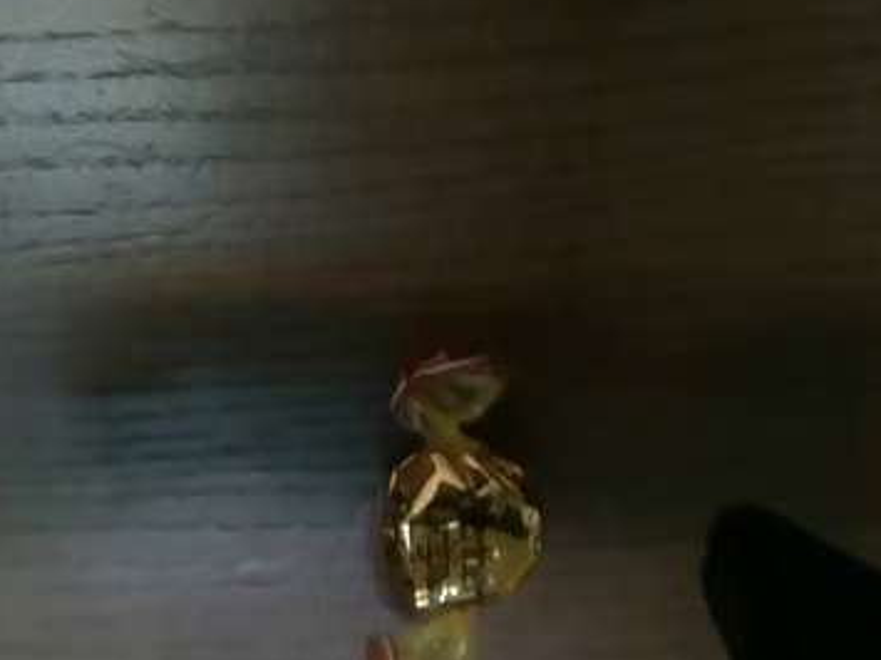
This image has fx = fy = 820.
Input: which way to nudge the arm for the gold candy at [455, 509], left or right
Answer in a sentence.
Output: To bring the tool in line with the gold candy at [455, 509], nudge it right.
